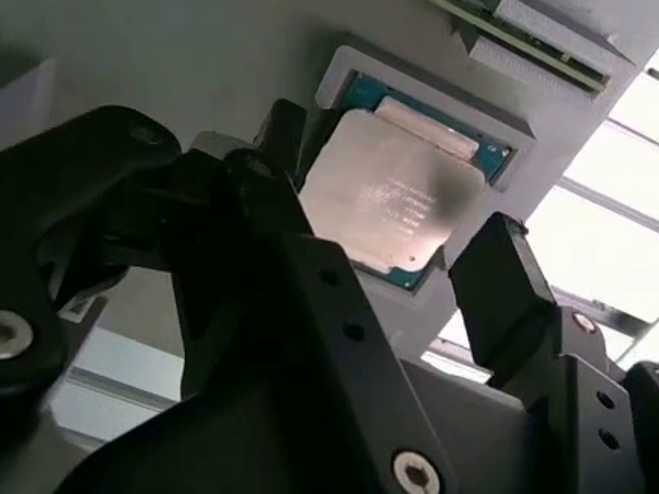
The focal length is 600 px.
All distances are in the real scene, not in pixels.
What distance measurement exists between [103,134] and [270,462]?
0.060m

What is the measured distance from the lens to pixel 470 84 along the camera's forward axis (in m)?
0.157

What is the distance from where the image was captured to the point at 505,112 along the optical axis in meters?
0.159

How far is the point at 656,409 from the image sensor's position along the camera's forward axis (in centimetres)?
10.2

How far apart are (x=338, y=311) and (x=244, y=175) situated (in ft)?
0.124

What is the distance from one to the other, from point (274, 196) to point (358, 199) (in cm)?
6.1

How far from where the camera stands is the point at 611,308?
8.15 inches

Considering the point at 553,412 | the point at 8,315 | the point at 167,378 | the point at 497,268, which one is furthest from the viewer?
the point at 167,378

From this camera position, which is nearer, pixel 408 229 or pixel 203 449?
pixel 203 449

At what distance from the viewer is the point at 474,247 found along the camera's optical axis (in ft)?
0.478

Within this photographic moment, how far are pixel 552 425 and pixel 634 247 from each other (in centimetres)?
12.7

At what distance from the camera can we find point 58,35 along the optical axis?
15.9cm

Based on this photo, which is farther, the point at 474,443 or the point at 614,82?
the point at 614,82

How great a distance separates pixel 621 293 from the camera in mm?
201

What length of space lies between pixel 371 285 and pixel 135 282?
81 millimetres

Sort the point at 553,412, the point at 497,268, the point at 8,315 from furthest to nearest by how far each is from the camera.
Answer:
the point at 497,268
the point at 553,412
the point at 8,315

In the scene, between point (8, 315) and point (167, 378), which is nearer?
point (8, 315)

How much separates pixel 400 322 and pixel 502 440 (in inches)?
4.87

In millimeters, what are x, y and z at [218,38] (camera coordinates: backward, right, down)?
(-156, -29, -55)

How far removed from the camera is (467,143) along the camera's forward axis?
154 millimetres

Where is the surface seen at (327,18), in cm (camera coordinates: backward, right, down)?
(-15.1, 0.0, -5.9)

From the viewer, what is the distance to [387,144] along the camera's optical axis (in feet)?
0.505

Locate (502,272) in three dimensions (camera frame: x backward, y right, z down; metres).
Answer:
(-0.133, 0.039, 0.006)
